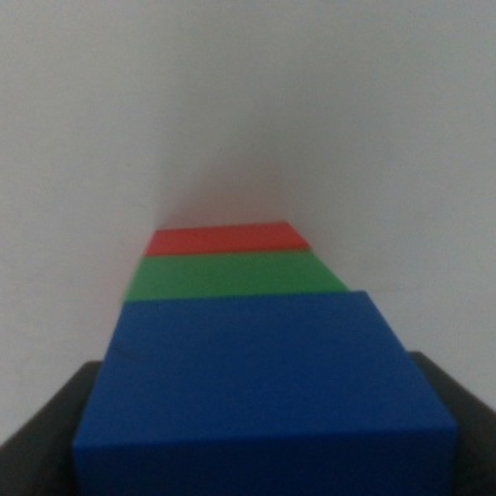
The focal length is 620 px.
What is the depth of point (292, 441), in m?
0.10
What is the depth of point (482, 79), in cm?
23.4
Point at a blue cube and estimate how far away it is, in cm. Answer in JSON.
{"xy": [263, 397], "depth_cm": 10.7}
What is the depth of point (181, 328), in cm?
13.3
